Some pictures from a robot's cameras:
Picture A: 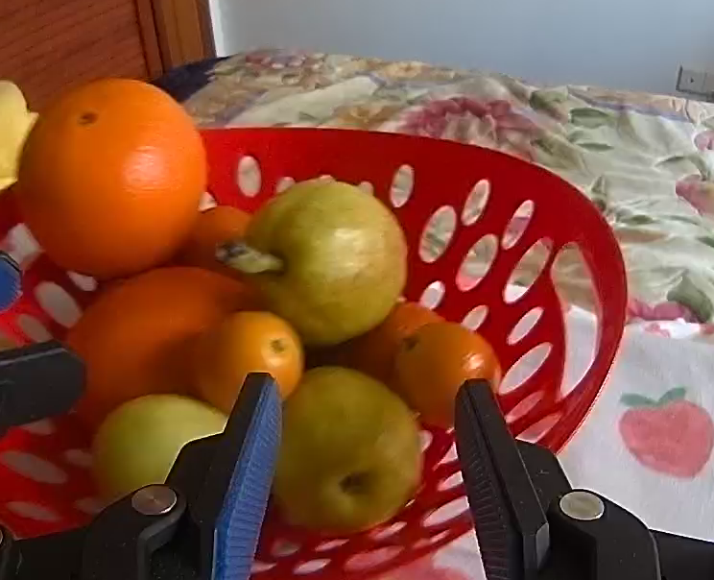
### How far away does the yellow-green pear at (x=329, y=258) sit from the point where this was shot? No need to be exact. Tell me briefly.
0.19 meters, roughly.

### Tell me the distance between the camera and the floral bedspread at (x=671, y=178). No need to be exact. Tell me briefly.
I'd say 0.89 meters.

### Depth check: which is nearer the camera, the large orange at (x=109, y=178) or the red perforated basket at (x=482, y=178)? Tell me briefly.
the large orange

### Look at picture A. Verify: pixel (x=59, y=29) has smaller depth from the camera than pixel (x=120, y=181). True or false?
False

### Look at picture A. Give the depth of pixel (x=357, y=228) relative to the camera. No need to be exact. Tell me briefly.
0.19 meters or so.

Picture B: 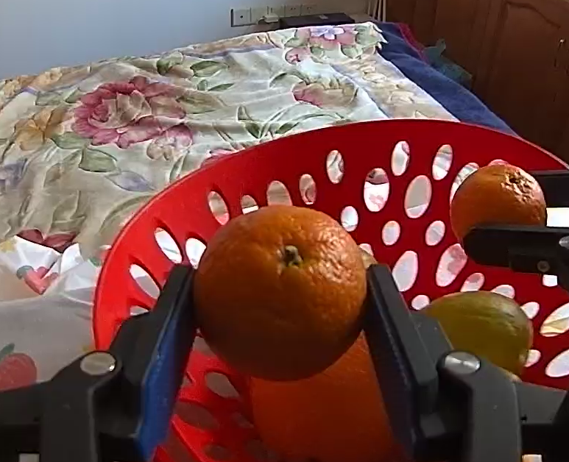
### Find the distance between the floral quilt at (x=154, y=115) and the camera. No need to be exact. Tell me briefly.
Roughly 0.94 meters from the viewpoint.

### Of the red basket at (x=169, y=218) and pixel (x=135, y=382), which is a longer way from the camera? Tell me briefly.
The red basket at (x=169, y=218) is further.

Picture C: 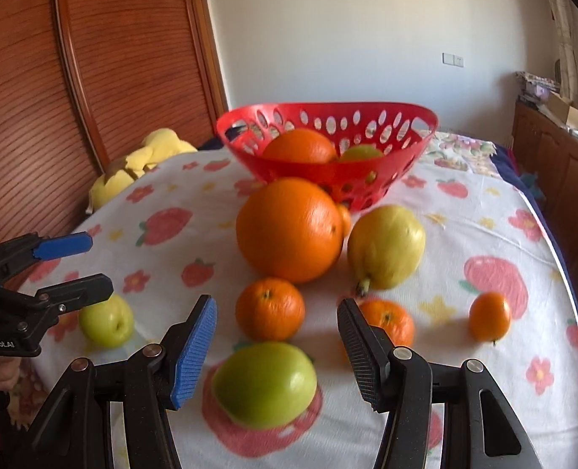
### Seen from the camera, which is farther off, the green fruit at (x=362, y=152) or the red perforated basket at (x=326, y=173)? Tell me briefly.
The green fruit is the more distant one.

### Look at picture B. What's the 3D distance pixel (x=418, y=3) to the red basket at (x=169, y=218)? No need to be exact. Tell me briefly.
~1.95 meters

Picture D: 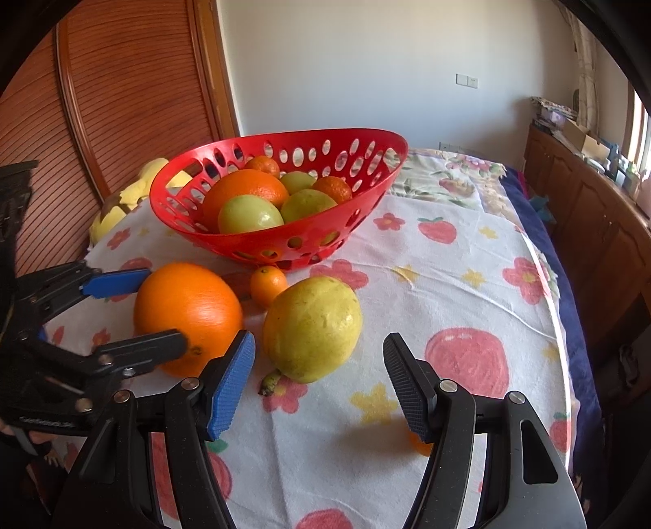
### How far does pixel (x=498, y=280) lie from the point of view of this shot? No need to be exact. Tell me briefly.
Roughly 0.20 meters.

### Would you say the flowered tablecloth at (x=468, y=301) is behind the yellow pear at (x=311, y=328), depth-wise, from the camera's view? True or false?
True

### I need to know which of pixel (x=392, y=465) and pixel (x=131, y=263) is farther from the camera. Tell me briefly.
Pixel (x=131, y=263) sits farther back.

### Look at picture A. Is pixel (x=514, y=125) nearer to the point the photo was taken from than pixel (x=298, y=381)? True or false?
False

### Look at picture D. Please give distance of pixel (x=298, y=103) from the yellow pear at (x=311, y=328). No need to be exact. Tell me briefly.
Around 2.14 meters.

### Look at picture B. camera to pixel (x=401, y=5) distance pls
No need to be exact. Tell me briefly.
Maybe 1.87 meters.

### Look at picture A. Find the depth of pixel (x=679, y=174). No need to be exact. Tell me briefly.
Pixel (x=679, y=174) sits about 0.90 meters away.

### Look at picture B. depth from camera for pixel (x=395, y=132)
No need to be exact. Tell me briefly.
0.27 meters.

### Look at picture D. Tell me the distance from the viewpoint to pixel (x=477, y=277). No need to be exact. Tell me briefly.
Estimated at 0.21 meters.

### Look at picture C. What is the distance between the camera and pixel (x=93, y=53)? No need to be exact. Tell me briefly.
0.53 meters or so.

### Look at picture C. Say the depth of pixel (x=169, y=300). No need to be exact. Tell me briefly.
That's 0.21 meters.

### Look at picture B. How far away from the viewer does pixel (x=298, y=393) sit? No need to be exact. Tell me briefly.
Pixel (x=298, y=393) sits about 0.16 meters away.

